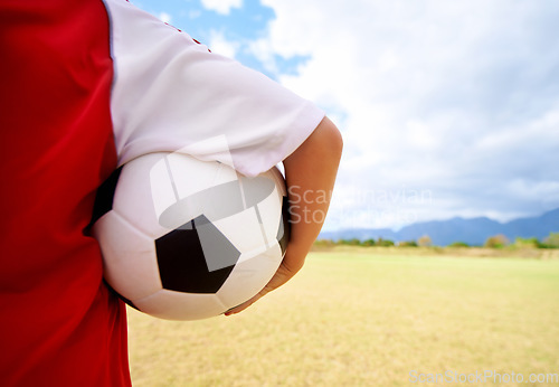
Find the distance between the soccer ball seen at (190, 234) and the camera. No need to be exact.
Answer: 41 centimeters
please estimate depth for the black pentagon on soccer ball seen at (193, 257)
No need to be exact.
Answer: 42 centimeters
Quick one: depth of the surface at (69, 60)? No need to be exact.
Answer: 34 centimeters
Report the point-to-point distance between the soccer ball seen at (190, 234) and the black pentagon on soccer ball seen at (193, 257). No need to be exact.
Answer: 3 centimeters
So how far is the surface at (103, 78) from the surface at (64, 48)? No need to be exact.
Answer: 4 centimeters
what depth is the surface at (34, 307) at
No need to be exact.
Answer: 32 centimeters
